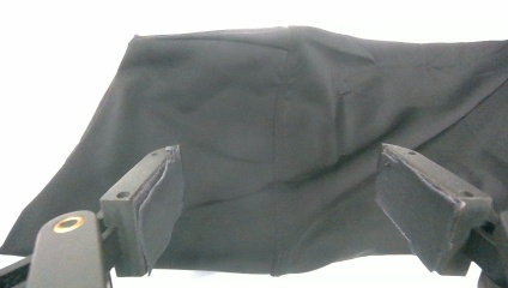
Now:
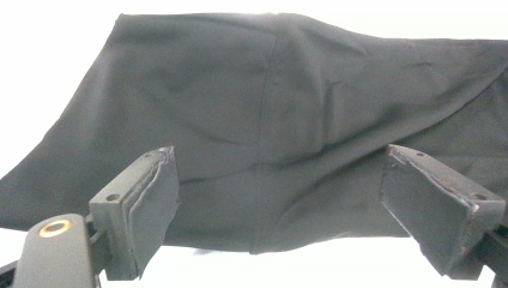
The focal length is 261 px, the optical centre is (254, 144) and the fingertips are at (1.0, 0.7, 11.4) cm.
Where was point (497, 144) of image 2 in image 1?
out of view
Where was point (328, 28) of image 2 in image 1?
[337, 37]
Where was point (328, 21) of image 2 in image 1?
[337, 30]
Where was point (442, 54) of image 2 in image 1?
[452, 55]
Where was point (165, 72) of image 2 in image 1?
[179, 92]
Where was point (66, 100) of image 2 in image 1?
[84, 126]
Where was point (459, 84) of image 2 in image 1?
[471, 83]
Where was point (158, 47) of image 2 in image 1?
[172, 67]
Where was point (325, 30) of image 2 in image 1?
[333, 40]
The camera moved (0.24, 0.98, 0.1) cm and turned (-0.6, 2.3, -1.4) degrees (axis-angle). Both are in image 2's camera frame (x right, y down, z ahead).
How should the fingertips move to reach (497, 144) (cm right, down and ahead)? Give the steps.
In image 1: out of view, so can't triangulate
Estimated depth ≈ 22.9 cm
Right of the camera ≈ 21.6 cm
Down from the camera ≈ 0.0 cm
Offset = (right, down, depth) − fingertips = (21.6, 0.0, 22.9) − (1.0, 0.7, 11.4) = (20.6, -0.7, 11.5) cm
Between the fingers? no
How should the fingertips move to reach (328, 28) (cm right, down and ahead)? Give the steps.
In image 1: (337, 37)
Lens distortion: small
Without the rotation = (337, 37) rotated by (0.6, -2.3, 1.4) degrees = (329, 37)
Disparity in y = 37 − 28 = 9 px, too small to triangulate
Estimated depth ≈ 23.6 cm
Right of the camera ≈ 6.8 cm
Down from the camera ≈ -10.6 cm
Offset = (right, down, depth) − fingertips = (6.8, -10.6, 23.6) − (1.0, 0.7, 11.4) = (5.8, -11.3, 12.2) cm
Between the fingers? no
